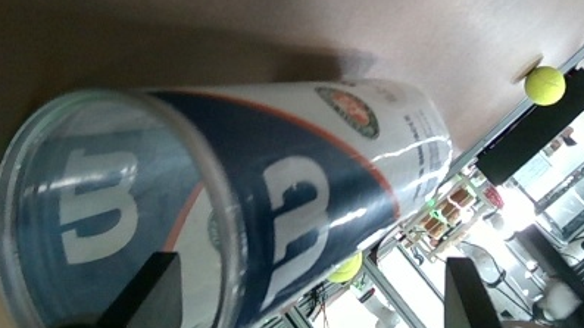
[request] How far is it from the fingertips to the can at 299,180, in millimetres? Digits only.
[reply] 45
